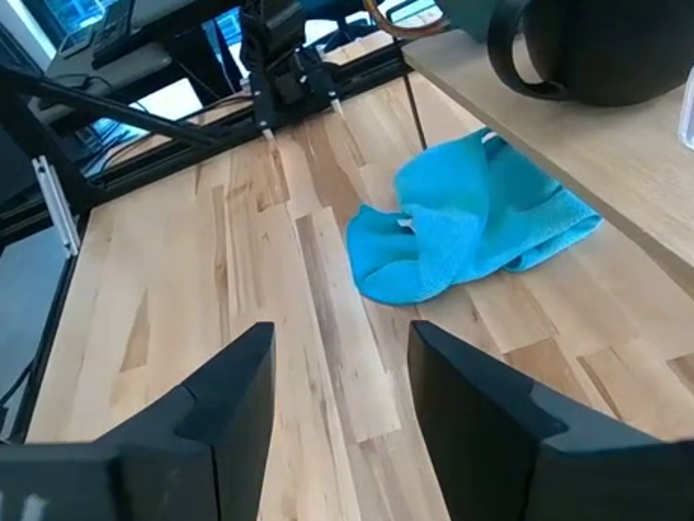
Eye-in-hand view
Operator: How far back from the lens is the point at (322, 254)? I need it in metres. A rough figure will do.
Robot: I'd estimate 0.51 metres.
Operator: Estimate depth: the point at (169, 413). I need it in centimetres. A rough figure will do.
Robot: It's about 6 centimetres away.
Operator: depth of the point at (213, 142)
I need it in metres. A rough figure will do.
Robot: 0.72 metres.
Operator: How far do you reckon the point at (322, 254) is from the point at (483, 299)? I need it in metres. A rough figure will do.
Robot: approx 0.17 metres
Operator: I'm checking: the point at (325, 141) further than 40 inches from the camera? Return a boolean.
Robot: false
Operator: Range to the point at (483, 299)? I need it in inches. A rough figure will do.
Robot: 16 inches or so.
